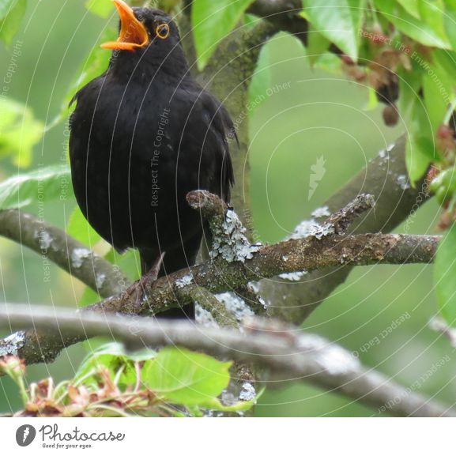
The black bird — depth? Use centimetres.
around 72.1 cm
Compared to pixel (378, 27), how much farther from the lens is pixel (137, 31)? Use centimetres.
around 13.3 cm
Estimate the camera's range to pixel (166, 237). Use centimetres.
around 77.2 cm
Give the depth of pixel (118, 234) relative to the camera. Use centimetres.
around 77.2 cm
